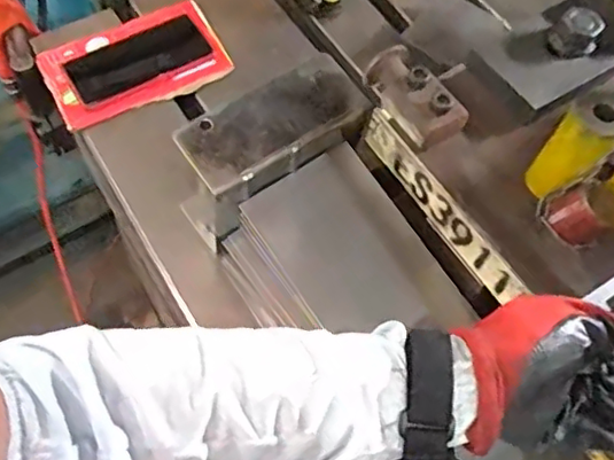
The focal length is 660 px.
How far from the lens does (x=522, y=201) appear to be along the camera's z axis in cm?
57.0

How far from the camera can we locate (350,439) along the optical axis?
1.127 ft

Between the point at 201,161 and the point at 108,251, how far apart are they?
4.155ft

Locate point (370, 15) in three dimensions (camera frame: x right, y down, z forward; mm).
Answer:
(77, -265, 810)

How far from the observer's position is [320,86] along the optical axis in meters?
0.573

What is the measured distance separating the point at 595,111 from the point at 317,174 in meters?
0.230

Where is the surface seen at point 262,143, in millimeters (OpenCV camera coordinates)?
(-38, -72, 549)

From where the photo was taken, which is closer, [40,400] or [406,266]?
[40,400]

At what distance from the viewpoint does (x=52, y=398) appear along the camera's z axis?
0.295 m

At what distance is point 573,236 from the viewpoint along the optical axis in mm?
525

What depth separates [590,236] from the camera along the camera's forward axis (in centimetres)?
52.2

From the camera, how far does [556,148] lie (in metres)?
0.509

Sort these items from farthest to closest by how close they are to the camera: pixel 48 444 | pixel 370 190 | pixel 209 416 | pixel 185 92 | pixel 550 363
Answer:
pixel 185 92 > pixel 370 190 > pixel 550 363 > pixel 209 416 > pixel 48 444

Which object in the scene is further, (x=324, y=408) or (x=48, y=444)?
(x=324, y=408)

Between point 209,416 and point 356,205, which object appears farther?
point 356,205

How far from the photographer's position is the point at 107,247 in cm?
170.6

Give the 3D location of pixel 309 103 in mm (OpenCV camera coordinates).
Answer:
(2, -109, 567)

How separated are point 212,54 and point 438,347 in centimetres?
49.6

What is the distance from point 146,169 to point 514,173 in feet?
1.322

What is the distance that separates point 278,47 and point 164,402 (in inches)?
23.48

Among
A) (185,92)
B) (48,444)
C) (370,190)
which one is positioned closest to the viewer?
(48,444)

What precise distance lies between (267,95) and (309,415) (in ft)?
1.035

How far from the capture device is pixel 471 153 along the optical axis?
56.5 centimetres
